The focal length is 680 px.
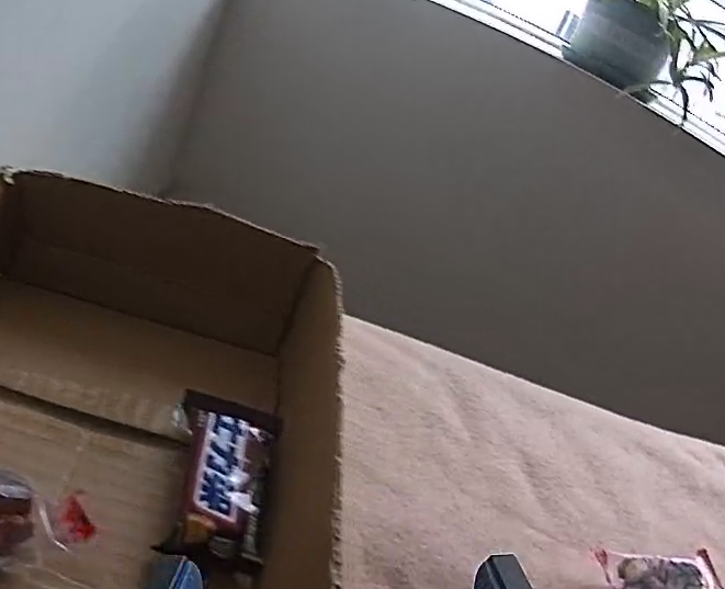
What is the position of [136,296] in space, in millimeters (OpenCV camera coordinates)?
(-111, -1, 322)

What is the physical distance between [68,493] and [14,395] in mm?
55

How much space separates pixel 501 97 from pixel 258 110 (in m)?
0.279

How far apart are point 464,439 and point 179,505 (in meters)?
0.176

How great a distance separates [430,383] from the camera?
1.250 ft

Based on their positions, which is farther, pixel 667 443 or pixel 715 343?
pixel 715 343

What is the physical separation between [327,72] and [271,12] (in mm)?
95

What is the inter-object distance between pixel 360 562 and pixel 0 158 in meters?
0.295

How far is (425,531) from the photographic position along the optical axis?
281mm

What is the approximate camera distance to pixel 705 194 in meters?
0.769

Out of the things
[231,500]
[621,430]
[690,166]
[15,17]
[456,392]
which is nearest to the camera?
[231,500]

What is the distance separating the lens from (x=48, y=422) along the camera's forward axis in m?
0.247

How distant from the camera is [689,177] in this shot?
2.497 feet

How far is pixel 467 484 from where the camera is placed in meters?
0.319

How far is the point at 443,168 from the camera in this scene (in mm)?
783

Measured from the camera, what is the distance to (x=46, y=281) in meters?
0.313

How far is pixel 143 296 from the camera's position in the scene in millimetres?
322

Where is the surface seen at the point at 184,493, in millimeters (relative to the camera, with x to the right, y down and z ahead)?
(-62, 68, 223)

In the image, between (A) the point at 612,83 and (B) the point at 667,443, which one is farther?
(A) the point at 612,83

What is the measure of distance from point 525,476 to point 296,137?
21.35 inches

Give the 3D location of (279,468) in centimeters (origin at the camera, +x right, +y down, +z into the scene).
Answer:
(-3.3, 6.8, 25.7)

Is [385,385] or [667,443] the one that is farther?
[667,443]

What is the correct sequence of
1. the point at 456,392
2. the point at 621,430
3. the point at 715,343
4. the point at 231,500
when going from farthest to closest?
the point at 715,343 → the point at 621,430 → the point at 456,392 → the point at 231,500
